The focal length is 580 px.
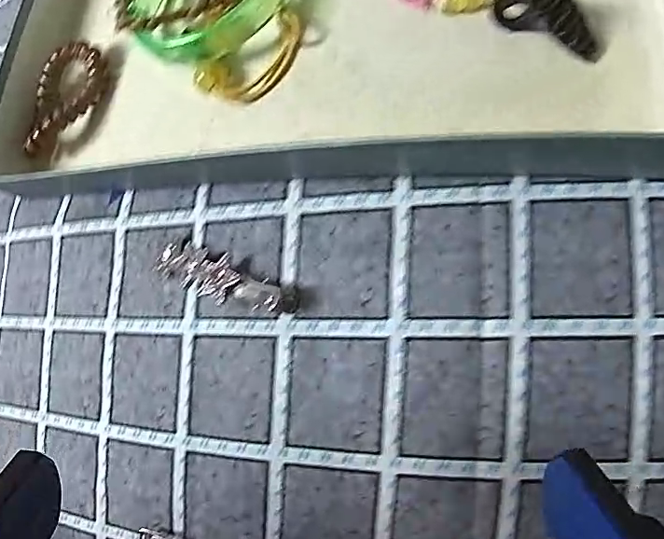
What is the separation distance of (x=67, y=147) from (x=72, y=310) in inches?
3.09

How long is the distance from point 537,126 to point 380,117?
0.174 ft

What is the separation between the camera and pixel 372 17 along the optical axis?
200mm

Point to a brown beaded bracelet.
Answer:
(68, 96)

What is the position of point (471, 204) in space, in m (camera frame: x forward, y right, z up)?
(0.178, 0.044, 0.021)

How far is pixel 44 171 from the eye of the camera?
0.247m

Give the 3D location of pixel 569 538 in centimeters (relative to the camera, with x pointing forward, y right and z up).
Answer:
(9.2, 4.5, -4.9)

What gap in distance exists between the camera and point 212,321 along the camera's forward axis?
202 millimetres

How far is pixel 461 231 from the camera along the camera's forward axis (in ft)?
0.581

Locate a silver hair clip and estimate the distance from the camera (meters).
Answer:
(227,283), 0.200 meters

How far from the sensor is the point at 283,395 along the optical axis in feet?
0.613

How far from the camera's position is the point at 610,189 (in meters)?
0.163

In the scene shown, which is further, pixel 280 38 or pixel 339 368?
pixel 280 38

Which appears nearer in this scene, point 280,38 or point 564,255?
point 564,255

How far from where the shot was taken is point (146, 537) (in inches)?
7.61

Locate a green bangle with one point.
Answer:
(246, 25)

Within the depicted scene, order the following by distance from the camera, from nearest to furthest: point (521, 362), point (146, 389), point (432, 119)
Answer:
1. point (521, 362)
2. point (432, 119)
3. point (146, 389)

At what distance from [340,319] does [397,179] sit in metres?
0.050

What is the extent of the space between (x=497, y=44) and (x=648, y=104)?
0.055m

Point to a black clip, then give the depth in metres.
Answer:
[548,17], 0.160 metres

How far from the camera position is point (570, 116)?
16.9cm
